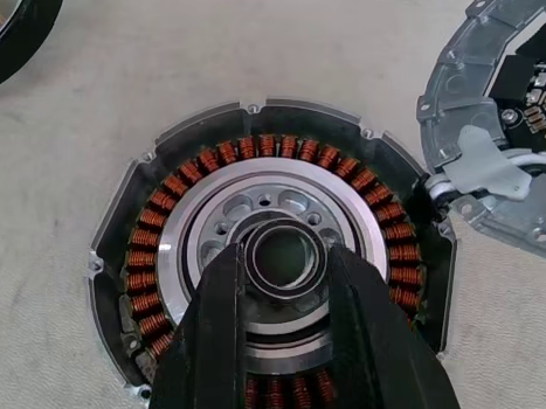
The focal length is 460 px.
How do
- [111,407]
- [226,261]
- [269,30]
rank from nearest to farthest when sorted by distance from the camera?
[226,261]
[111,407]
[269,30]

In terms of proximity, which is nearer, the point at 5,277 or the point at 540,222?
the point at 540,222

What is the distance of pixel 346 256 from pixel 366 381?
0.028 m

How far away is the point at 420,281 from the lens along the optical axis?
0.117 m

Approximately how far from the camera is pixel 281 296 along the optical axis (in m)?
0.100

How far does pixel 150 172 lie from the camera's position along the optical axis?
0.429 feet

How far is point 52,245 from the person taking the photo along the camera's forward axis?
14.6cm

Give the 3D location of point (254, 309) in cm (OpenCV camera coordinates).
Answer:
(-0.4, 2.3, 10.1)

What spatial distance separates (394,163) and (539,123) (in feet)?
0.113

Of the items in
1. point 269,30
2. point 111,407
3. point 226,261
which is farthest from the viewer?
point 269,30

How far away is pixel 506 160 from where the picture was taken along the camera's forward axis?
0.365 feet

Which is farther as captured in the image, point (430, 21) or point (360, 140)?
point (430, 21)

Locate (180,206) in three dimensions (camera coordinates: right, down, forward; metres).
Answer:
(-0.025, 0.000, 0.125)

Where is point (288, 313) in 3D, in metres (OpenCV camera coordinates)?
(0.003, 0.024, 0.102)

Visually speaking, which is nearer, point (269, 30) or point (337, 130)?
point (337, 130)

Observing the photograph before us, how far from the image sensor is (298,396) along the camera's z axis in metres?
0.101

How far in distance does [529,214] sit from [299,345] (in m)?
0.058

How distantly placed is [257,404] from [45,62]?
0.159 meters

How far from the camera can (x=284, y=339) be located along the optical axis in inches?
3.97

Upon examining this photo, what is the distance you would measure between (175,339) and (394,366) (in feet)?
0.110

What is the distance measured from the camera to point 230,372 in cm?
6.6

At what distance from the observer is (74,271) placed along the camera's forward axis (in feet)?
0.469

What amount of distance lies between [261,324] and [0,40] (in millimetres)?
142
